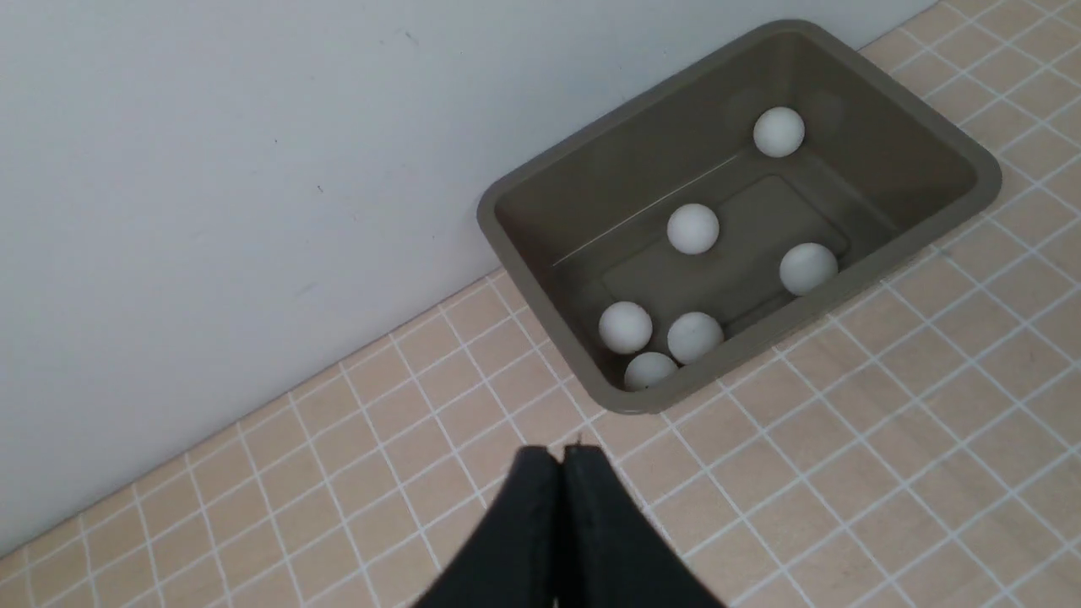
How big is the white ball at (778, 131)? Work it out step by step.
True span ≈ 3.9 cm
Edge pixels: (762, 115), (796, 149)
Span in the image = √((796 - 762)² + (149 - 115)²) = 48 px
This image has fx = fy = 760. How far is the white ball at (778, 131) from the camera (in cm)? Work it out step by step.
Distance from the camera = focal length · true span / span in the image = 760 · 3.9 / 48 = 61.8 cm
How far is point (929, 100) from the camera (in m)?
0.64
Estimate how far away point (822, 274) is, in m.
0.55
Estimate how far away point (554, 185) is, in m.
0.59
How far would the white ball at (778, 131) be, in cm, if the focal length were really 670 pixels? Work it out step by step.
Distance from the camera = focal length · true span / span in the image = 670 · 3.9 / 48 = 54.4 cm
